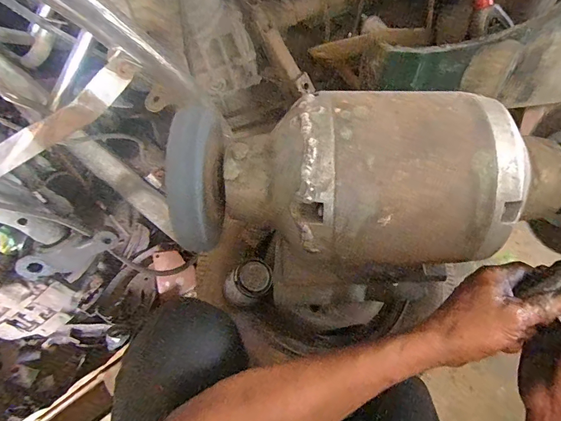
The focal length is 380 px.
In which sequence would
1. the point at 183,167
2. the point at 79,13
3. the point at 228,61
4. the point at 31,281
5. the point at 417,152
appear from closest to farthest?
the point at 417,152, the point at 183,167, the point at 79,13, the point at 31,281, the point at 228,61

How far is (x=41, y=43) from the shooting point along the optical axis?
608 millimetres

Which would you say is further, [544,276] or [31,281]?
[31,281]

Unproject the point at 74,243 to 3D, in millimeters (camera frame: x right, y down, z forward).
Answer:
(-328, 52, 621)

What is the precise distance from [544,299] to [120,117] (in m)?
0.82

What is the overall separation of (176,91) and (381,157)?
417 mm

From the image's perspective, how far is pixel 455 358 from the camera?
1.081 ft

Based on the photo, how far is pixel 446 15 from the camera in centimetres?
92.8

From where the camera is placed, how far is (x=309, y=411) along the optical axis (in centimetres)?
32.6

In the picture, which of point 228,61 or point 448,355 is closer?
point 448,355

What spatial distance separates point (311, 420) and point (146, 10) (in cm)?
69.2

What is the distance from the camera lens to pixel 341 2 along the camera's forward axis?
0.85 metres

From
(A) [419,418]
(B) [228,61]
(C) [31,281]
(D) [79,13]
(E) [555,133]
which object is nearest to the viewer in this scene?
(E) [555,133]

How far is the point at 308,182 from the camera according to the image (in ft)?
0.93

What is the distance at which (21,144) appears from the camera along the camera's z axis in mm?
460

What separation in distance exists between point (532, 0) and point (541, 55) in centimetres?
30.5

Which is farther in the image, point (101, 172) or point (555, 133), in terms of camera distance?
point (101, 172)

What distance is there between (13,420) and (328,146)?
0.76 meters

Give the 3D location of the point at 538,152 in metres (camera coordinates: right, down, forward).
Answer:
(0.232, -0.052, 0.323)

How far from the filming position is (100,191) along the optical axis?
32.05 inches

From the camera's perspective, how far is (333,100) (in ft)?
1.01

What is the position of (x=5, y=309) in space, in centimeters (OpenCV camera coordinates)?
(-44.4, 16.0, 64.0)

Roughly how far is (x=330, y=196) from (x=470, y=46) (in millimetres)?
636
